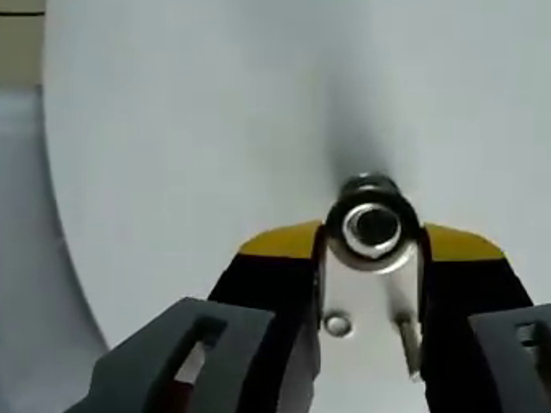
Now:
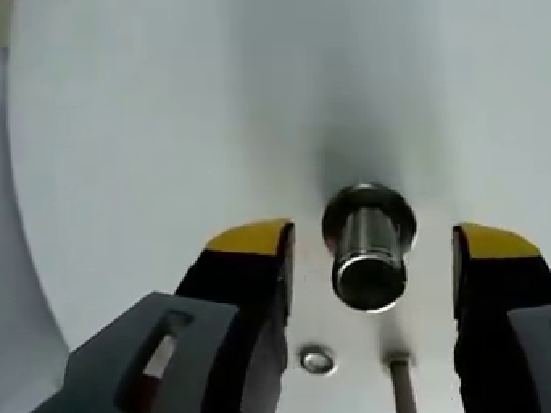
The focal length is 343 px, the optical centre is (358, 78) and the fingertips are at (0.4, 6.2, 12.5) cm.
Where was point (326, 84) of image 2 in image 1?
[326, 102]
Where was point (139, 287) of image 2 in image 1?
[172, 293]
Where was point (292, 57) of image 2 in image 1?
[297, 82]
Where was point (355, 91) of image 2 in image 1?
[349, 105]
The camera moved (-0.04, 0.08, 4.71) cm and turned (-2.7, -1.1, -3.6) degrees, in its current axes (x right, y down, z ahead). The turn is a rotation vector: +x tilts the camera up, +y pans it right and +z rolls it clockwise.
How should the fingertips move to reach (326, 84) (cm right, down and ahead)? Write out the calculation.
Same point in image 1: (326, 102)
Lens distortion: small
Corrected for the turn = (326, 102) rotated by (2.7, 1.1, 3.6) degrees = (332, 84)
Shift in x = 332 - 326 = 6 px, too small to triangulate
Depth by eye ≈ 15.0 cm
Right of the camera = (x - centre x) × depth / focal length = (326 - 358) × 15.0 / 343 = -1.4 cm
Down from the camera = (y - centre y) × depth / focal length = (84 - 78) × 15.0 / 343 = 0.3 cm
Offset = (right, down, depth) - fingertips = (-1.4, 0.3, 15.0) - (0.4, 6.2, 12.5) = (-1.8, -5.9, 2.5) cm
Between the fingers? no
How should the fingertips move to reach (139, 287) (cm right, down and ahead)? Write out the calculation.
Same point in image 1: (172, 293)
Lens distortion: too large to triangulate
Depth by eye ≈ 13.4 cm
Right of the camera ≈ -12.1 cm
Down from the camera ≈ 11.5 cm
Offset = (right, down, depth) - fingertips = (-12.1, 11.5, 13.4) - (0.4, 6.2, 12.5) = (-12.5, 5.3, 0.9) cm
Between the fingers? no
